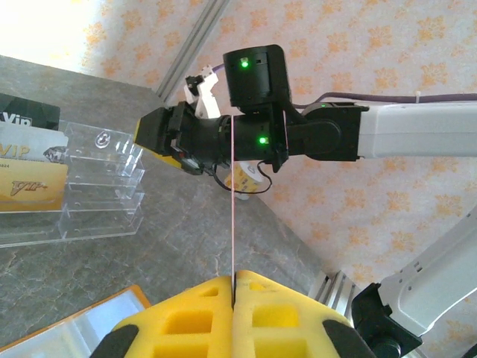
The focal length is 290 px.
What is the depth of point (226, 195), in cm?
67.4
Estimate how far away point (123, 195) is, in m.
0.454
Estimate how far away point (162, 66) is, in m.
0.861
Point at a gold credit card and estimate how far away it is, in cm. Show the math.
Location: (32, 186)
Edge pixels: (33, 161), (33, 210)
Size in the image = 210 − 161 = 49 px
Physical size ≈ 5.4 cm
Distance = focal length × physical size / size in the image = 290 × 5.4 / 49 = 32.0 cm
